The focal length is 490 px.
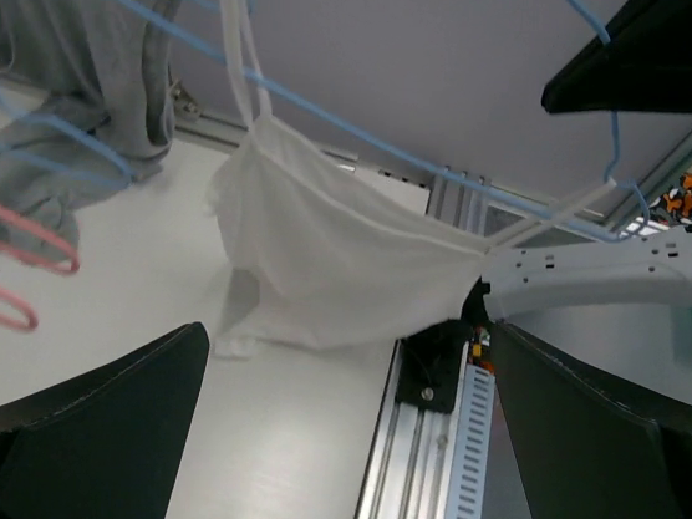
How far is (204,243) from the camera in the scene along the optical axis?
2.103 ft

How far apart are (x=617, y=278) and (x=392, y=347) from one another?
0.27 meters

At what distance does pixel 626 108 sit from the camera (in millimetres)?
270

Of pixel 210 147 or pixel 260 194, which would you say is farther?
pixel 210 147

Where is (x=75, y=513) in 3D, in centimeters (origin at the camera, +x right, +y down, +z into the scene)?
(-4.6, 4.3, 8.1)

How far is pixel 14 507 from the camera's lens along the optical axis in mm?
66

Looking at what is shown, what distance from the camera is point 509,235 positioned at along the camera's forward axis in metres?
0.39

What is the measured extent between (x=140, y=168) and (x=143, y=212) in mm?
62

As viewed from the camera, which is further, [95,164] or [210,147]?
[210,147]

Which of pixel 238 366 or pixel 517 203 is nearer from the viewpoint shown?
pixel 238 366

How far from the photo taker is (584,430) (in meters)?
0.09

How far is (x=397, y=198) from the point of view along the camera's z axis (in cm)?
74.5

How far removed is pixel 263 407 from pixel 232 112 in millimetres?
457

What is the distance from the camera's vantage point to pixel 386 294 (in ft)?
1.46

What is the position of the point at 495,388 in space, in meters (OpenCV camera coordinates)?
(0.185, 0.160, 0.592)

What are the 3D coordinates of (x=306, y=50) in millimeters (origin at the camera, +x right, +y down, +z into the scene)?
(-54, -286, 678)

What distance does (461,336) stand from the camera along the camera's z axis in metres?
0.54

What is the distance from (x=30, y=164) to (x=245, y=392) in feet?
1.38

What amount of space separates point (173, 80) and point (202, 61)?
0.219 ft

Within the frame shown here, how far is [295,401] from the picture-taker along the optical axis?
0.54m

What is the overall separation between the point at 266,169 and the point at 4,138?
533 millimetres

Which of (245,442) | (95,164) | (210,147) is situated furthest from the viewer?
(210,147)

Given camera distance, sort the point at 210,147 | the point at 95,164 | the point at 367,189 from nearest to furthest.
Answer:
the point at 367,189, the point at 95,164, the point at 210,147
